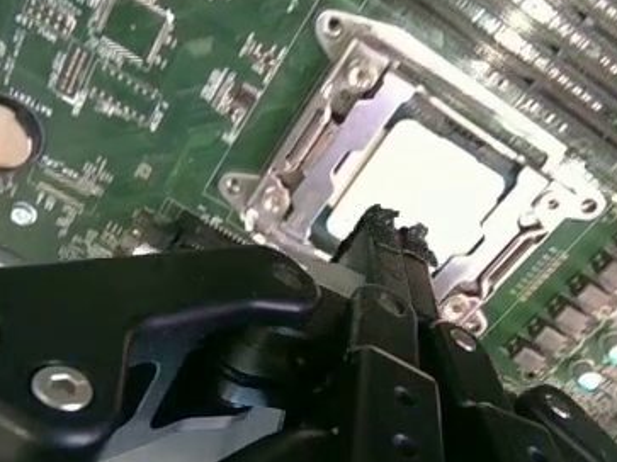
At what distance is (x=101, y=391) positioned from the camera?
7.2 cm

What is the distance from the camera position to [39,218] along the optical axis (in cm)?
22.1

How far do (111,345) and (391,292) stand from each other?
0.059 metres

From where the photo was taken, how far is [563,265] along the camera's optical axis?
215 millimetres

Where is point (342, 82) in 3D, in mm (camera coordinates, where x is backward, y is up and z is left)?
(-188, 40, -9)

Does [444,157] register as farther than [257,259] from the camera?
Yes

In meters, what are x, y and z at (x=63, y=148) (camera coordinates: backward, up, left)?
(-0.209, 0.025, 0.074)

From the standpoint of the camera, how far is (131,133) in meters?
0.205

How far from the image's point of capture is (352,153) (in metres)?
0.196

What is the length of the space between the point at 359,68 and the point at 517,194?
0.060 m

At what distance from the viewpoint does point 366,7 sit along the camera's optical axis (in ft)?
0.602

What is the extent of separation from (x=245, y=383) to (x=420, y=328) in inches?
1.47

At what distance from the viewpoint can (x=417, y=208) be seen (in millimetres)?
201

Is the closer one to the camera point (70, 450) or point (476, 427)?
point (70, 450)

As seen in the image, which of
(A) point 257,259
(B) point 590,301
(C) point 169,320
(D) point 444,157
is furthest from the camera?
(B) point 590,301

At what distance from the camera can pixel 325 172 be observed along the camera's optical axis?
199 millimetres

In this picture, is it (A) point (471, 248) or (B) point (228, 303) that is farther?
(A) point (471, 248)

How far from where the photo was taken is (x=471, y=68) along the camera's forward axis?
0.187m

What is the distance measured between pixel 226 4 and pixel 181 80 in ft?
0.083

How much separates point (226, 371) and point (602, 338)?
0.550ft

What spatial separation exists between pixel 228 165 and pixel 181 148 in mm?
15

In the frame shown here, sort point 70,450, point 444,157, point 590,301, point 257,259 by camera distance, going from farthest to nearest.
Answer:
point 590,301, point 444,157, point 257,259, point 70,450

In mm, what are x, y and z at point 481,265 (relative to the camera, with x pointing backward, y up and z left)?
(-212, -11, -55)
